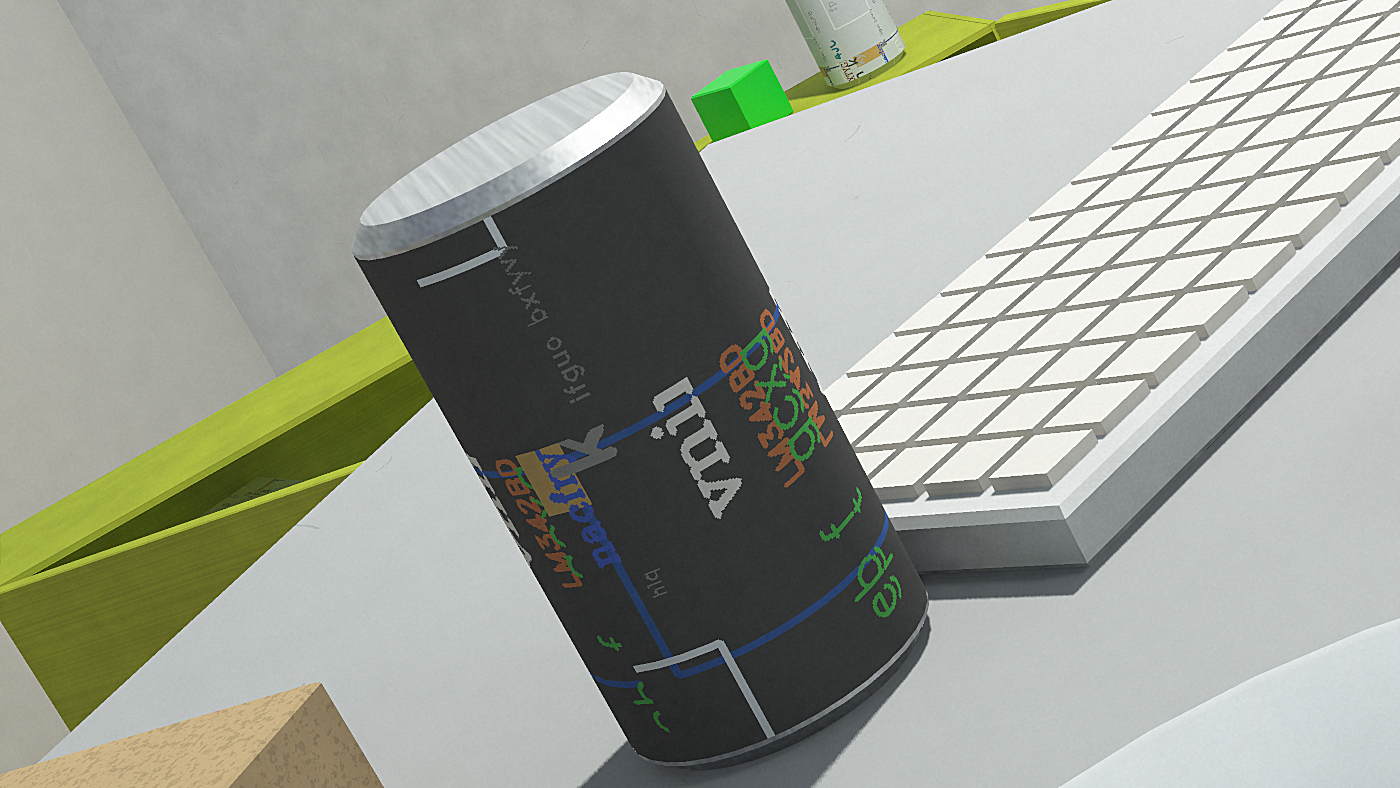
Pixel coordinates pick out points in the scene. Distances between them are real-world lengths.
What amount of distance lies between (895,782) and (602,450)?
7.9 cm

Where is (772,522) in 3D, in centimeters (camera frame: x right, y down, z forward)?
(1.3, 2.4, 50.2)

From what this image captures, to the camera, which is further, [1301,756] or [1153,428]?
[1153,428]

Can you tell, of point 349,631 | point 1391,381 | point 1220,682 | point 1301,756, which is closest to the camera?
point 1301,756

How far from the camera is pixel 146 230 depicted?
411.8 centimetres

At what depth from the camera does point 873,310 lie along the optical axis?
0.745 m

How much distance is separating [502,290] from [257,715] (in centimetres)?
12.6

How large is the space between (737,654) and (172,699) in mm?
274

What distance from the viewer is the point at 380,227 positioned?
1.625ft

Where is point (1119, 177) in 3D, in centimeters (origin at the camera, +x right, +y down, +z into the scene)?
(10.5, -5.4, 68.4)

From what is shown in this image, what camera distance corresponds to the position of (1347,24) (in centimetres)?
70.9

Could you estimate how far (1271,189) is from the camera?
2.028ft

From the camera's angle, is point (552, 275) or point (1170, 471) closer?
point (552, 275)

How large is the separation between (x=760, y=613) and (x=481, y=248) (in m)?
0.086

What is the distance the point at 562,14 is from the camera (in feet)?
12.052

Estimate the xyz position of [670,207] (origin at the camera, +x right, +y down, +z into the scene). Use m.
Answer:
(-0.005, -0.034, 0.493)

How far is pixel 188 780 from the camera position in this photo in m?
0.543

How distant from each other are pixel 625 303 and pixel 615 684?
7.9cm

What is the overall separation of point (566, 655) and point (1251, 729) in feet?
0.821

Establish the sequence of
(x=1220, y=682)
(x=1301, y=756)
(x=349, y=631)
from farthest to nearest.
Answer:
(x=349, y=631) > (x=1220, y=682) > (x=1301, y=756)

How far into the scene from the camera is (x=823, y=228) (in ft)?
2.789

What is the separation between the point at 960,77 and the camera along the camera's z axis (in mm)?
946
